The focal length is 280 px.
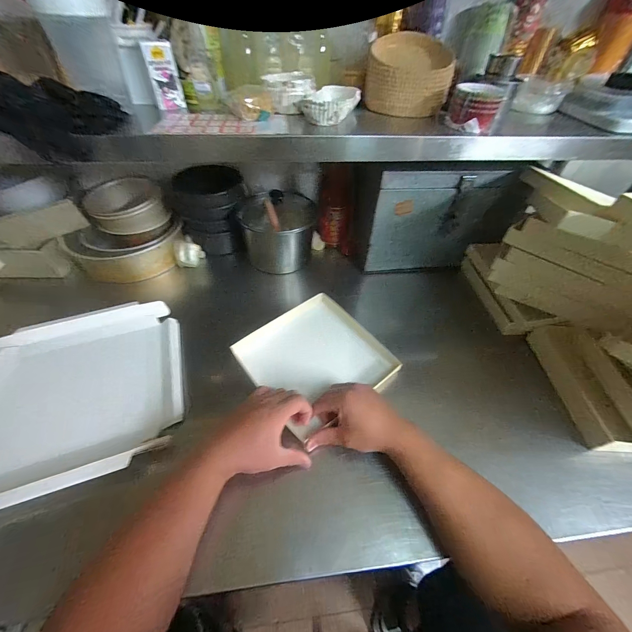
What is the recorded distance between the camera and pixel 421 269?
0.713 m

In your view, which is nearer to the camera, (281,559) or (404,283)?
(281,559)

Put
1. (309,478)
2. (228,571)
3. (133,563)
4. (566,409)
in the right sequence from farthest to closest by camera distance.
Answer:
(566,409) > (309,478) > (228,571) > (133,563)

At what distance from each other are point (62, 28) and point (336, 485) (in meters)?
0.767

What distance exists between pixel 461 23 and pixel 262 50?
0.408 meters

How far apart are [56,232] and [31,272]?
0.351 ft

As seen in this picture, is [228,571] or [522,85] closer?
[228,571]

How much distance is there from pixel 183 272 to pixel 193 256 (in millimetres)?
73

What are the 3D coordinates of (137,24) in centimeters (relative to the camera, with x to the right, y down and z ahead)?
(-28.9, -47.3, 46.1)

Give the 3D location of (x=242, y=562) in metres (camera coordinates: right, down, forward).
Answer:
(-0.095, 0.322, 0.370)

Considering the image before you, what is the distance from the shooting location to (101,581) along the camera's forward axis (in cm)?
28.4

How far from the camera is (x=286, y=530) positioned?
1.310 feet

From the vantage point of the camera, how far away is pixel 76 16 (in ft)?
1.306

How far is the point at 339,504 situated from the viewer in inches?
16.29

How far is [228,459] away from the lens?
36.8 cm

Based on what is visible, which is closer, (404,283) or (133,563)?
(133,563)

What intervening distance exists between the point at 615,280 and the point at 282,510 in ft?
1.940

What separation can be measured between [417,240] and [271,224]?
36.4 centimetres

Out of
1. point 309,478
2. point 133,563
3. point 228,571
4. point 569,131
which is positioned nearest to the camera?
point 133,563

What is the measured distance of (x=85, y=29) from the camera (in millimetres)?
415

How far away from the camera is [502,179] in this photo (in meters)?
0.563

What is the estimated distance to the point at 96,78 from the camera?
17.40 inches

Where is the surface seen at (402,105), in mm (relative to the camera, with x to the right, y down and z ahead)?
(154, -375, 506)
